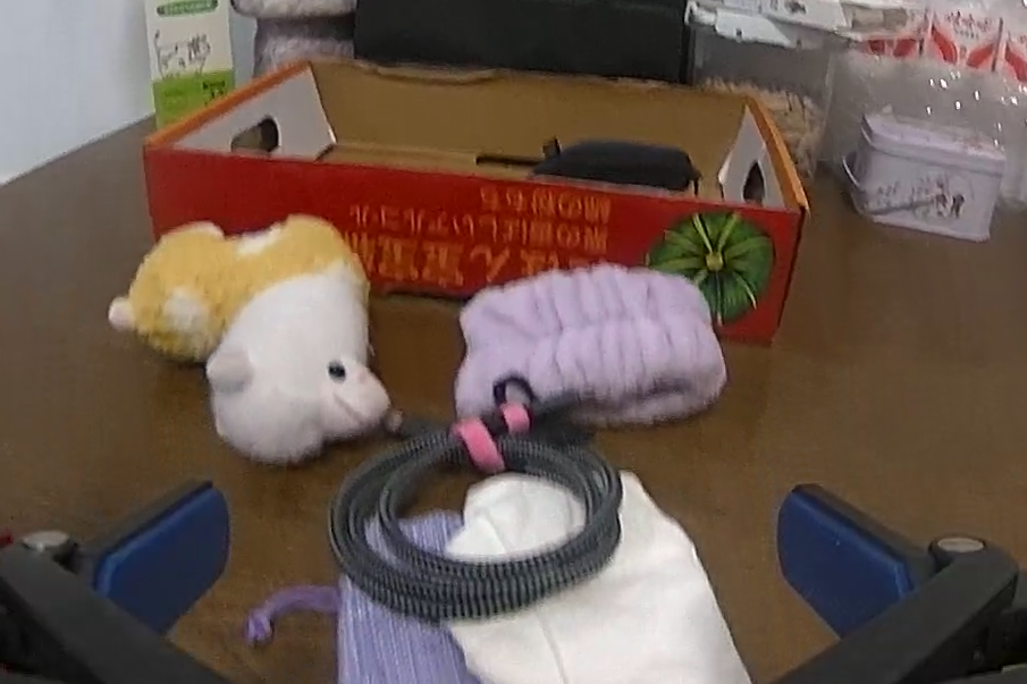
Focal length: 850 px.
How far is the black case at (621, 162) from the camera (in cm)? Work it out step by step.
Physical size: about 7.6 cm
Edges: (545, 154), (699, 171)
Apparent size = sqrt((699 - 545)^2 + (171 - 154)^2) = 155 px
Depth = focal length * physical size / apparent size = 850 * 7.6 / 155 = 41.7 cm
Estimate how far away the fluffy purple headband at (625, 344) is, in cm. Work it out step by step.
Physical size: about 9.8 cm
Edges: (464, 344), (720, 344)
Apparent size = 720 - 464 = 256 px
Depth = focal length * physical size / apparent size = 850 * 9.8 / 256 = 32.5 cm
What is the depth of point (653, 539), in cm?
24.6
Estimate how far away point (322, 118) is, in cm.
61.0
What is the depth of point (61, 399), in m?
0.32
